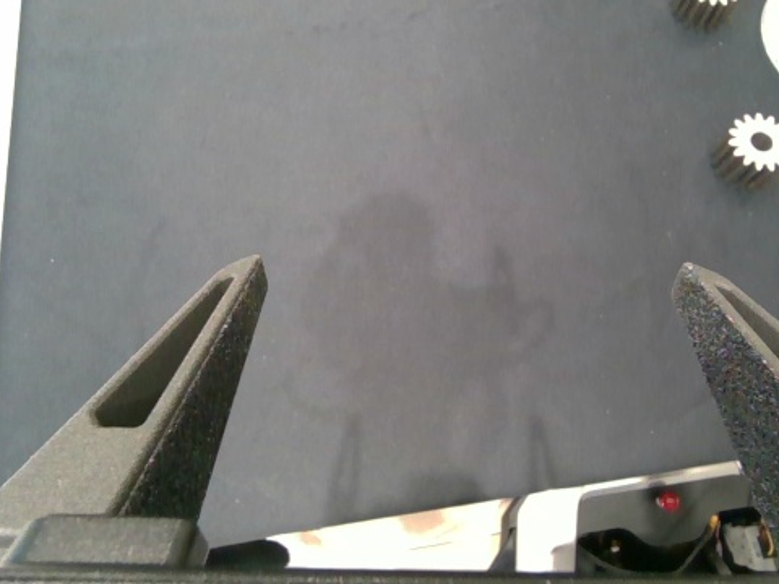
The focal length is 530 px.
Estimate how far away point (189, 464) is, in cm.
8.3
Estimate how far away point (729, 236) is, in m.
0.346
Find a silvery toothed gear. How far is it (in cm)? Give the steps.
Position in the image: (753, 153)
Edges: (728, 134), (776, 167)
Apparent size = √((776 - 728)² + (167 - 134)²) = 58 px
True size ≈ 3.6 cm
Distance from the camera = focal length × true size / apparent size = 530 × 3.6 / 58 = 32.9 cm
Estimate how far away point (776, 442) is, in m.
0.087
